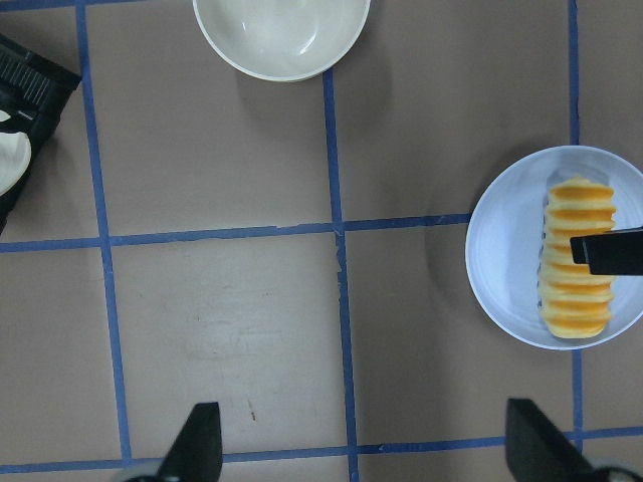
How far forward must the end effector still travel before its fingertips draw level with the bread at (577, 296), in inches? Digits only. 11.1
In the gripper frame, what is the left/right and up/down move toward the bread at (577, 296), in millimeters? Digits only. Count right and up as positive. [+225, -25]
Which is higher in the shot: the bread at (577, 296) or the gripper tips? the bread at (577, 296)
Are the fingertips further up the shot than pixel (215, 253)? no
